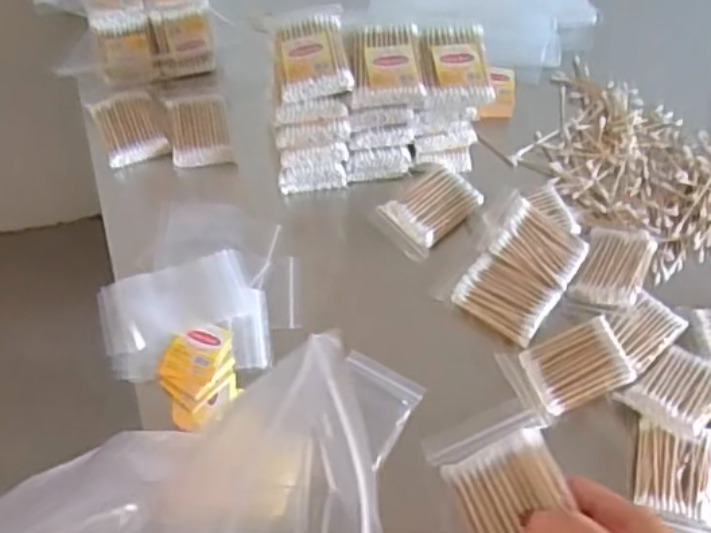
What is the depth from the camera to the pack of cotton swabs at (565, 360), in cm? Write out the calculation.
Edge pixels: (513, 391), (619, 343)
Physical size across the view ≈ 8.9 cm
Size in pixels = √((619 - 513)² + (391 - 343)²) = 116 px
Focal length ≈ 750 px
Depth = focal length · physical size / size in pixels = 750 · 8.9 / 116 = 57.5 cm
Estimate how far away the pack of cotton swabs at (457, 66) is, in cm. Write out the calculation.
Edge pixels: (457, 25), (457, 107)
Physical size across the view ≈ 6.7 cm
Size in pixels = 107 - 25 = 82 px
Depth = focal length · physical size / size in pixels = 750 · 6.7 / 82 = 61.3 cm
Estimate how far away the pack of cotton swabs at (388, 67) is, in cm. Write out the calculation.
Edge pixels: (388, 25), (388, 106)
Physical size across the view ≈ 6.5 cm
Size in pixels = 106 - 25 = 81 px
Depth = focal length · physical size / size in pixels = 750 · 6.5 / 81 = 60.2 cm
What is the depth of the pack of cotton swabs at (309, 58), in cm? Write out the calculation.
Edge pixels: (299, 18), (317, 98)
Physical size across the view ≈ 6.7 cm
Size in pixels = √((317 - 299)² + (98 - 18)²) = 82 px
Depth = focal length · physical size / size in pixels = 750 · 6.7 / 82 = 61.3 cm
